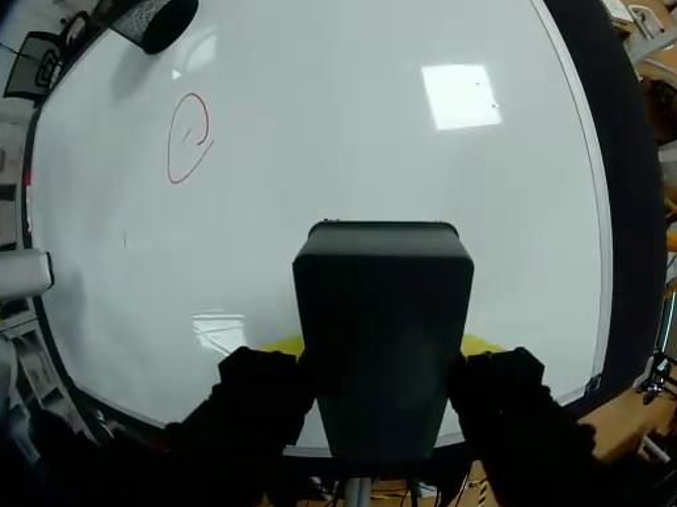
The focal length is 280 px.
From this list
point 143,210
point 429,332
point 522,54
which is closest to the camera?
point 429,332

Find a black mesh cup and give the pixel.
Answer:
(155, 13)

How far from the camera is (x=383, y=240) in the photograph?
3.05 inches

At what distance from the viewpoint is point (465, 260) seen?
2.70 inches

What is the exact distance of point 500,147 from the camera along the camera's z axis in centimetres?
15.9

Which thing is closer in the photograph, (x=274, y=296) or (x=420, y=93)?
(x=420, y=93)

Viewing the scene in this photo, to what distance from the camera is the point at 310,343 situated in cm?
8.4

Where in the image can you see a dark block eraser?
[383, 315]

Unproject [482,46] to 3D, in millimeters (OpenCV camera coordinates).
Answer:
(106, -159, 147)

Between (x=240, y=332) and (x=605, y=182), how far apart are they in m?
0.33

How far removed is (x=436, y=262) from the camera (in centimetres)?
6.9

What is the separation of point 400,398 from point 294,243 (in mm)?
131

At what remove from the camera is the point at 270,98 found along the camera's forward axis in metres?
0.18

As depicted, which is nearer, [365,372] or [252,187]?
[365,372]

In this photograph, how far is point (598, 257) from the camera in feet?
0.51

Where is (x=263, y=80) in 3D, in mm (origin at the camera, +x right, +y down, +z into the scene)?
(-63, -131, 178)

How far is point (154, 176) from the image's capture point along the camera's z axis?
206mm

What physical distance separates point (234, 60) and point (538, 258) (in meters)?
0.29

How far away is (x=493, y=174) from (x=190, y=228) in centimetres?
23.5
